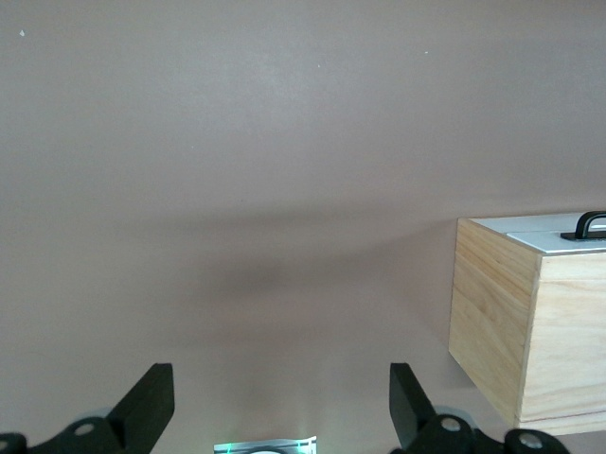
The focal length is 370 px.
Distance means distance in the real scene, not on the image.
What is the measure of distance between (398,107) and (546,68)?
0.781 ft

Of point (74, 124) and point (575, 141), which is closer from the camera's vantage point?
point (74, 124)

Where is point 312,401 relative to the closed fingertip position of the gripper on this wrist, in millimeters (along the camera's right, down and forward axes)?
(23, 256, 517)

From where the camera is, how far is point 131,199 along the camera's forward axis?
0.559m

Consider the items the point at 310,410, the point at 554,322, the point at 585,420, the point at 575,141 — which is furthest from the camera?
the point at 310,410

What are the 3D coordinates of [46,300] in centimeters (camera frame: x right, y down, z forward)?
(-42.0, 11.2, 58.9)

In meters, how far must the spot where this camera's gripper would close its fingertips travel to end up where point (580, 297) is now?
0.435

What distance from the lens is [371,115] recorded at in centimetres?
55.6

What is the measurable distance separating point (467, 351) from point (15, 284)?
737 mm

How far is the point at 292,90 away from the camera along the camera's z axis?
0.538 metres

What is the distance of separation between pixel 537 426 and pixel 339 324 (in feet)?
1.016

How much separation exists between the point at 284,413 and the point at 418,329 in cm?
29.4

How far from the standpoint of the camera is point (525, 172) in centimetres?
60.0

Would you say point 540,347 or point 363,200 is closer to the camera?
point 540,347

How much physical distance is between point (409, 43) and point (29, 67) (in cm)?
53.5

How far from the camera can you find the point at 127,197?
0.557 metres

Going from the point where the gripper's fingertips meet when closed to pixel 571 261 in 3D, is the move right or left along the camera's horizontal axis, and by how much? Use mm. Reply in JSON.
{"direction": "right", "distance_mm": 319}

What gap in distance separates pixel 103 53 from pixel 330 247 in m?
0.434

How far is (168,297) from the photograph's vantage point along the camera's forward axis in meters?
0.604

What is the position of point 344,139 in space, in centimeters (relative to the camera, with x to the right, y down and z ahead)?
(5.8, -14.1, 56.2)

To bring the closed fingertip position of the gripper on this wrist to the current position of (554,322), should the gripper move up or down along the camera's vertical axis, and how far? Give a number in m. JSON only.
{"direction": "down", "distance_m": 0.048}

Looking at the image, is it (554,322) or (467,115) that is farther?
(467,115)

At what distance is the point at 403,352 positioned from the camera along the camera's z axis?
0.670 meters

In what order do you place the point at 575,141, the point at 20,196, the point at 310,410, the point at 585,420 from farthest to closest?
the point at 310,410
the point at 575,141
the point at 20,196
the point at 585,420

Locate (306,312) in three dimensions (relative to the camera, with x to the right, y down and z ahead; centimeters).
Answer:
(0.0, 14.0, 63.1)

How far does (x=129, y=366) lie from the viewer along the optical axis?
2.076ft

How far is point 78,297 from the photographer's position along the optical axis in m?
0.592
